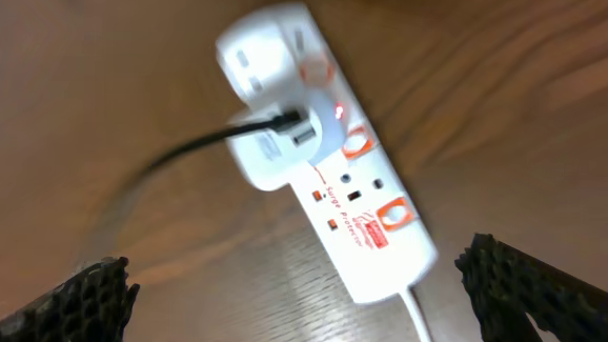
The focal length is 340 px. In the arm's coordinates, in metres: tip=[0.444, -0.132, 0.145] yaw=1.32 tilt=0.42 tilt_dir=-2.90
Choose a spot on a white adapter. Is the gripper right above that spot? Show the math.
White adapter: at (280, 67)
Where the gripper would land: (327, 192)
Error right in the image ≈ -0.030 m
Error up in the image ≈ 0.082 m
Image right, in the arm's axes = (cos(yaw), sin(yaw)) = (cos(1.32), sin(1.32)) = (0.248, 0.969)
Image up, in the arm's axes = (-sin(yaw), cos(yaw)) = (-0.969, 0.248)
Move = error right * image right + error up * image up = -0.030 * (0.248, 0.969) + 0.082 * (-0.969, 0.248) = (-0.087, -0.009) m
Target = tip + move = (0.444, -0.132) + (-0.087, -0.009) = (0.357, -0.141) m
Length of the move = sqrt((-0.087)^2 + (-0.009)^2) = 0.087 m
Lined up (within 0.02 m)? 0.087 >= 0.02, so no
